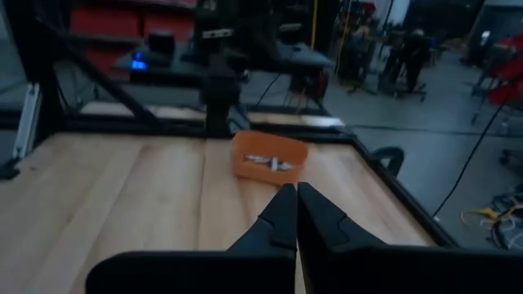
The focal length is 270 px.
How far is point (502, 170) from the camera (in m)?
2.67
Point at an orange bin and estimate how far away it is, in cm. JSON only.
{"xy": [270, 176], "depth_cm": 51.8}
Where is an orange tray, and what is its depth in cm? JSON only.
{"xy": [243, 169], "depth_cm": 51.6}
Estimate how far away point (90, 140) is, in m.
0.57
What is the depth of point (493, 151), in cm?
304.1
